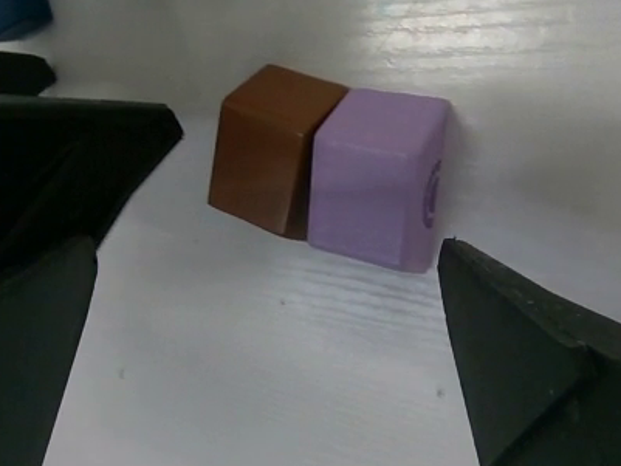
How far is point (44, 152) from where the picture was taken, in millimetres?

153 mm

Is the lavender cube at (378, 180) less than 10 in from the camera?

yep

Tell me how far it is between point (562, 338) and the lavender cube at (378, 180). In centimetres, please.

7.7 cm

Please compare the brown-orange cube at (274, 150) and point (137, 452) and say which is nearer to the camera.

the brown-orange cube at (274, 150)

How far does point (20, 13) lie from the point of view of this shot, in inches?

8.6 in

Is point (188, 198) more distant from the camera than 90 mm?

yep

